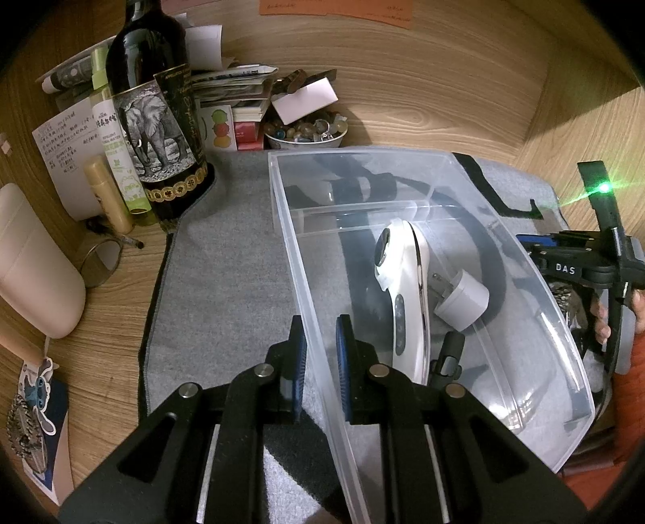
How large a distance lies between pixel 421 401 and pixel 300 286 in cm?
6.7

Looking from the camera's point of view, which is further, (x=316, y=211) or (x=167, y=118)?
(x=316, y=211)

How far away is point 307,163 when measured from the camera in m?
0.178

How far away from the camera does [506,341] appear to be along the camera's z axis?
0.549 ft

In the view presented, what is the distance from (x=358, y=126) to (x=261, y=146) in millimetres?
179

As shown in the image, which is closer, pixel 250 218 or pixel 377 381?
pixel 377 381

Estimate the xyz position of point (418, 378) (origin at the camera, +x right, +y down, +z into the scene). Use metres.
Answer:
(0.054, 0.066, 0.120)

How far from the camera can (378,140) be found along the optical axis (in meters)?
0.370

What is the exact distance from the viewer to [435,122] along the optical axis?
1.138 ft

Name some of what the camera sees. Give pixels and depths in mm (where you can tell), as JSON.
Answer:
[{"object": "white plug adapter", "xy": [464, 298], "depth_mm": 155}, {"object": "clear plastic bin", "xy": [363, 155]}, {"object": "spray bottle", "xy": [117, 153]}, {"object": "elephant label", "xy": [157, 121], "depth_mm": 133}]

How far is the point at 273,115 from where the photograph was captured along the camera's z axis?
10.38 inches

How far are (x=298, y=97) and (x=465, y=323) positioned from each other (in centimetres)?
28.4

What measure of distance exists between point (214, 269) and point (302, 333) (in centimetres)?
12.9

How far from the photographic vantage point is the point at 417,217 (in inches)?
9.61

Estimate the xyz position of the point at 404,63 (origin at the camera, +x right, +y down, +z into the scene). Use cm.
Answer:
(12.1, -29.2, 26.6)

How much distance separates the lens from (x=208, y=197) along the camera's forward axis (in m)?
0.211

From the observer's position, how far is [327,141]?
26.5 cm

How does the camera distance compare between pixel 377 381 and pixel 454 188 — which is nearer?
pixel 377 381
